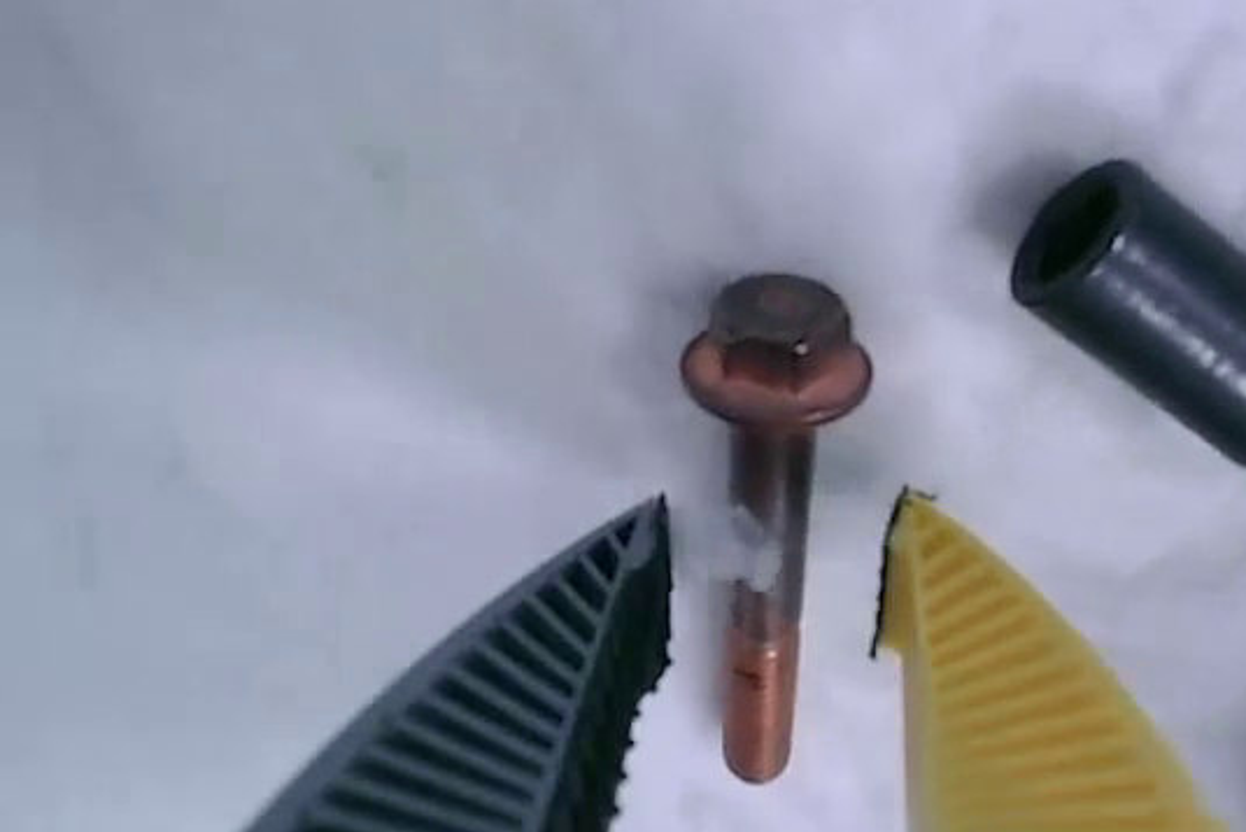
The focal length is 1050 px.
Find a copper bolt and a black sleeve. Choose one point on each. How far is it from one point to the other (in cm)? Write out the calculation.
Copper bolt: pixel (772, 509), depth ~ 11.9 cm
Black sleeve: pixel (1188, 315), depth ~ 10.0 cm
Difference in the image plane ~ 4.4 cm
Depth difference = 11.9 - 10.0 = 1.9 cm
Straight-line distance = sqrt(difference in the image plane**2 + depth difference**2) = sqrt(4.4**2 + 1.9**2) = 4.8 cm
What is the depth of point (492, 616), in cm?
10.4
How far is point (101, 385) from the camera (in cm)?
12.6
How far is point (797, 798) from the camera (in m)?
0.158
